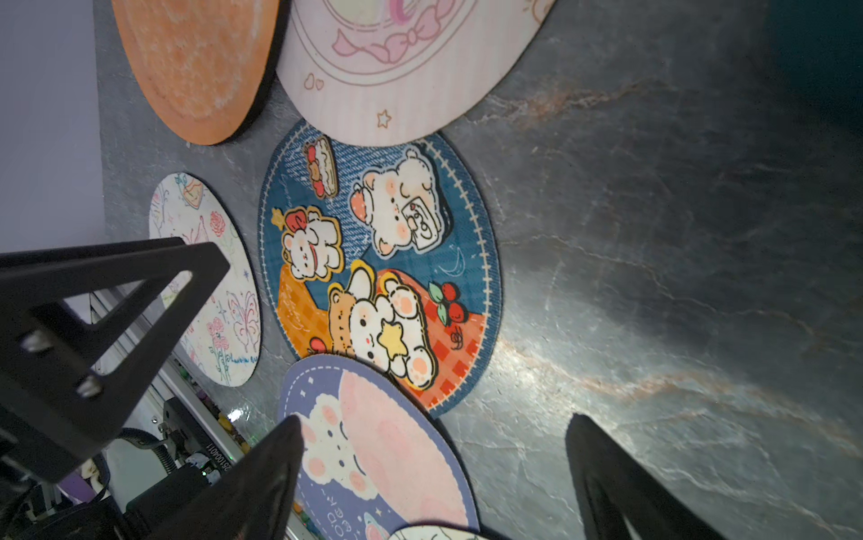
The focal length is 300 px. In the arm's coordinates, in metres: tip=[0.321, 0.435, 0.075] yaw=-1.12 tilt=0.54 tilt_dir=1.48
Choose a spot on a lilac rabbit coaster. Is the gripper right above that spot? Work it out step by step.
Lilac rabbit coaster: at (373, 444)
Going straight down, the gripper lands at: (489, 354)
Offset right in the image ~ -0.078 m
Offset up in the image ~ -0.081 m
Image right, in the arm's axes = (cos(yaw), sin(yaw)) = (cos(-1.12), sin(-1.12)) = (0.436, -0.900)
Image up, in the arm's axes = (-sin(yaw), cos(yaw)) = (0.900, 0.436)
Move = offset right * image right + offset up * image up = -0.078 * (0.436, -0.900) + (-0.081) * (0.900, 0.436) = (-0.107, 0.035) m
Target = tip + move = (0.321, 0.435) + (-0.107, 0.035) = (0.214, 0.470) m
Distance to move = sqrt((-0.107)**2 + 0.035**2) = 0.113 m
Lined up (within 0.02 m)? 0.113 >= 0.02, so no
